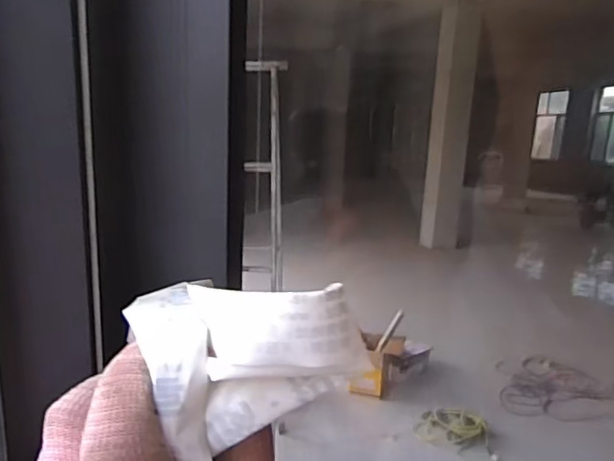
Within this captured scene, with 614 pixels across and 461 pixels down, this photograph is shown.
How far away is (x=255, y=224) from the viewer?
7.371ft

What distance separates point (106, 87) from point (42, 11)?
1.72 inches

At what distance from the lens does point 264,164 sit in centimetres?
226.0

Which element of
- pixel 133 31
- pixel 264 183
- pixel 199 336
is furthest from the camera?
pixel 264 183

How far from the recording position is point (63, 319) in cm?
23.3

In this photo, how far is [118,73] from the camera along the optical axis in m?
0.260

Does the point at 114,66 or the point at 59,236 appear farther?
the point at 114,66

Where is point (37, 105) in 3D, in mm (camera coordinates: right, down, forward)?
(-110, -50, 222)

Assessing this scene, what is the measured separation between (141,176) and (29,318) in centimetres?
8.6

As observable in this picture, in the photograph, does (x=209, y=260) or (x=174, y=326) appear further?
(x=209, y=260)

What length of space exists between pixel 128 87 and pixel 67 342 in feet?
0.395

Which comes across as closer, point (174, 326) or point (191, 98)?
point (174, 326)

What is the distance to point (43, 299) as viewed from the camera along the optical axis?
0.731 feet

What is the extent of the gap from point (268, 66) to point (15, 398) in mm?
2265

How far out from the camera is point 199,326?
7.33 inches

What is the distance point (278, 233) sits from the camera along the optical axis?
2.431m

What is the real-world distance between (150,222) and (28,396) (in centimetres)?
9.7

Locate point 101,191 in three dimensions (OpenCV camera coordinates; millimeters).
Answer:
(-100, -18, 265)

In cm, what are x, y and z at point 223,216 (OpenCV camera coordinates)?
(-4.1, -0.6, 26.5)

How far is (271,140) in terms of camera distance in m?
2.345

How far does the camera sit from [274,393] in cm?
18.2

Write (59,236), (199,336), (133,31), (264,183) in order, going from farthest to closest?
1. (264,183)
2. (133,31)
3. (59,236)
4. (199,336)

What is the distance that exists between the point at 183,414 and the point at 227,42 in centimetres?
16.3
